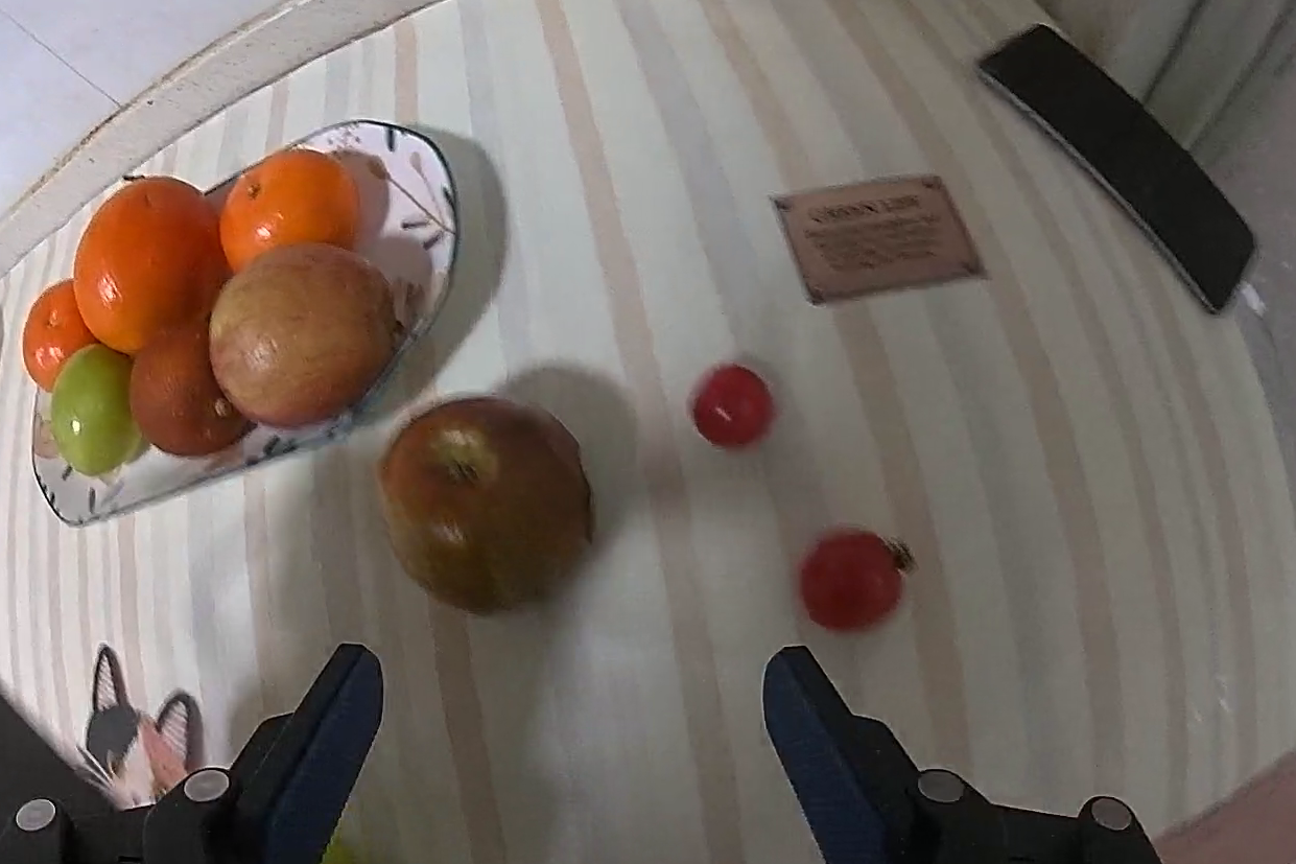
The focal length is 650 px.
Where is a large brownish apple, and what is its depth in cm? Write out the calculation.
Location: (484, 504)
Opposite edges: (464, 397), (512, 611)
Size in pixels = sqrt((512 - 464)^2 + (611 - 397)^2) = 219 px
Actual size: about 6.1 cm
Depth = focal length * actual size / size in pixels = 650 * 6.1 / 219 = 18.1 cm
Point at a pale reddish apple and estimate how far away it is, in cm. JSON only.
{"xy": [303, 331], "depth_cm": 18.4}
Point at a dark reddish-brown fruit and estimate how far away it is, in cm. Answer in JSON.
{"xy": [184, 401], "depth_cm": 20.8}
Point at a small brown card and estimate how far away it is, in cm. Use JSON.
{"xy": [876, 235], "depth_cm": 20.8}
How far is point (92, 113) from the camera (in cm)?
28.8
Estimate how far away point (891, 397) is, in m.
0.197
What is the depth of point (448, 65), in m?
0.275
